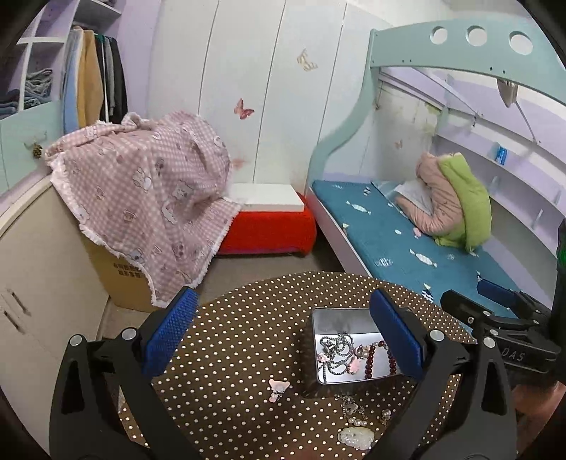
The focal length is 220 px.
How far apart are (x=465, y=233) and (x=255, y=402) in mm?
1379

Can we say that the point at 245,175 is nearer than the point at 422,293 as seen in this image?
No

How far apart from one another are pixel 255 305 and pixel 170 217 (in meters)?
0.512

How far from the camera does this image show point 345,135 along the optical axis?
1363 mm

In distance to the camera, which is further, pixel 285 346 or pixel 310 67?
pixel 310 67

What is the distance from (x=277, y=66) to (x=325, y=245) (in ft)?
4.136

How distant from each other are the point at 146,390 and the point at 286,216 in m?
1.199

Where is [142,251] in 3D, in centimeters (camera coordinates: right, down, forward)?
(-51.4, 8.5, 66.6)

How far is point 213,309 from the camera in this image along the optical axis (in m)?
0.281

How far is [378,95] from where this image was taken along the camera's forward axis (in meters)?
1.233

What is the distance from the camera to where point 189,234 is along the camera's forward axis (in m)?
0.885

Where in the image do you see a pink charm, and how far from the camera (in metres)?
(278, 385), 0.201 metres

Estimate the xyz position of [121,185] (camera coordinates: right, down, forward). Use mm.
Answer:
(-504, -131, 527)

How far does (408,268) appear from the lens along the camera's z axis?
0.854 m

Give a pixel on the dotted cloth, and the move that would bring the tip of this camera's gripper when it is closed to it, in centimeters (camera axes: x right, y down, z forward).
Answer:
(230, 339), offset (-6.7, 10.9, 11.7)

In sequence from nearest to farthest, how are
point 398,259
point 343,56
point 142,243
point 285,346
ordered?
point 285,346 → point 142,243 → point 398,259 → point 343,56

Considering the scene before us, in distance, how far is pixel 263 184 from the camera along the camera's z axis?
4.753 feet

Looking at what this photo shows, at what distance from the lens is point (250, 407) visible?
0.176m

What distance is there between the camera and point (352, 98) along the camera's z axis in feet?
4.038
